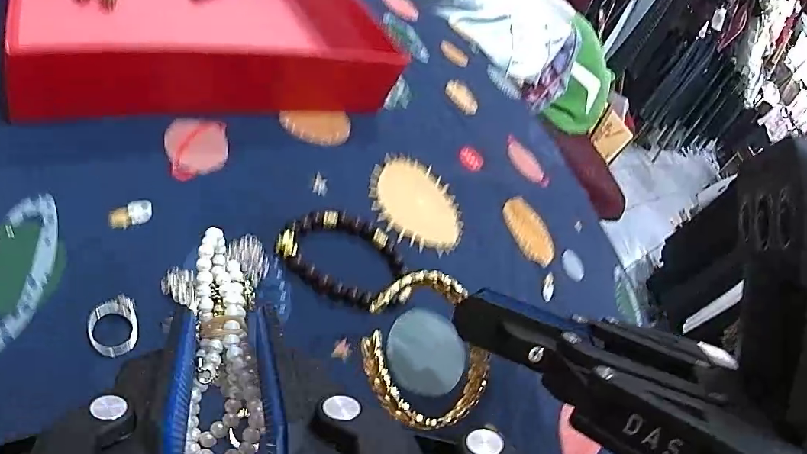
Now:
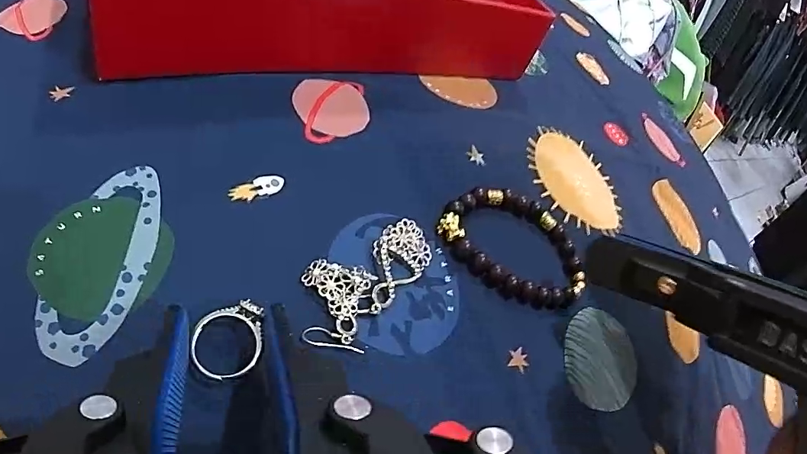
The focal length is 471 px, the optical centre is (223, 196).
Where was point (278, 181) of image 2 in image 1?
[147, 206]
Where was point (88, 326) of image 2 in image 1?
[5, 321]
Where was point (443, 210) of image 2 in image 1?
[281, 230]
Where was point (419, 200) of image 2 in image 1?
[264, 220]
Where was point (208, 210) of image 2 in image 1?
[93, 232]
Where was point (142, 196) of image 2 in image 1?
[43, 221]
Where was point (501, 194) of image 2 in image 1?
[336, 216]
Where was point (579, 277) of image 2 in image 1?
[406, 284]
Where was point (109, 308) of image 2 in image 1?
[20, 307]
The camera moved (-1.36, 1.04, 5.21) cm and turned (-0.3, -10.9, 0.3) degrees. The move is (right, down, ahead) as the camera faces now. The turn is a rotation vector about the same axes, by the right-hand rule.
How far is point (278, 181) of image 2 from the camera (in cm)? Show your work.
Match in image 1: (147, 206)
Lens distortion: small
With the camera's turn undone = (147, 206) rotated by (0.3, 10.9, -0.3) degrees = (237, 204)
Shift in x = 237 - 278 = -41 px
Pixels from centre = 237 - 223 = 14 px
Depth = (focal length × move right - pixels from centre × move ahead) / shift = (471 × (-1.36) - 14 × 5.21) / (-41) = (-640.56 - 72.94) / (-41) = -713.5 / (-41) = 17.4 cm
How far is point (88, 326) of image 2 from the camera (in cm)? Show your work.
Match in image 1: (5, 321)
Lens distortion: too large to triangulate
Depth ≈ 13.2 cm
